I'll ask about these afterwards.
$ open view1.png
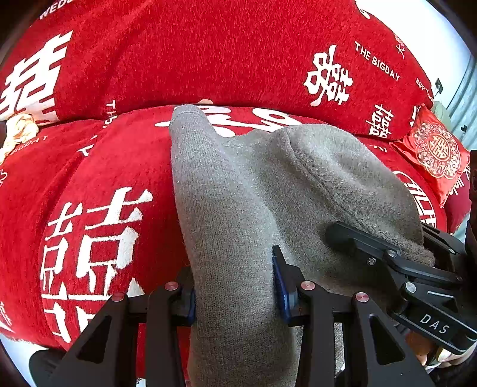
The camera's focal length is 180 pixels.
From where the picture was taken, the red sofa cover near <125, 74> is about 282 millimetres away.
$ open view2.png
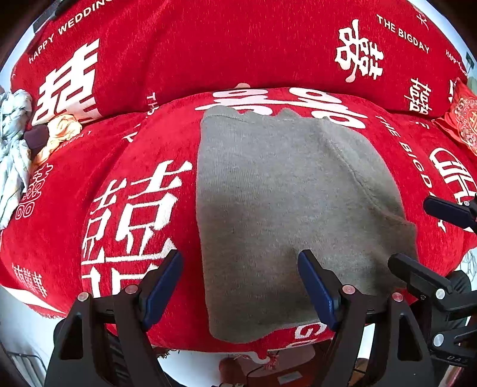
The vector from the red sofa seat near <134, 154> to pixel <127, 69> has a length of 278 millimetres.
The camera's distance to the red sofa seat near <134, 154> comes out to 284 millimetres.
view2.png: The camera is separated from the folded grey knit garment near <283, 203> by 153 millimetres.
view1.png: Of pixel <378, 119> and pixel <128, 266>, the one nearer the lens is pixel <128, 266>.
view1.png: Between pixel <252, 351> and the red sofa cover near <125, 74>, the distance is 501 millimetres.
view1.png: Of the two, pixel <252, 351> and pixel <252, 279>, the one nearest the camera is pixel <252, 351>.
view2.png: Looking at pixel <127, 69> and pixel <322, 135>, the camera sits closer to pixel <322, 135>.
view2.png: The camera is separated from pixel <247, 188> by 162 millimetres.
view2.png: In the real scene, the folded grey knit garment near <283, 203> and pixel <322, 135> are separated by 116 millimetres, point to point.
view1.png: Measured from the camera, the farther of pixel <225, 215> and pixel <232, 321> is pixel <225, 215>.
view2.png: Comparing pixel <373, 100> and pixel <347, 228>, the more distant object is pixel <373, 100>.
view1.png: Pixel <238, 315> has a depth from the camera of 70 millimetres.
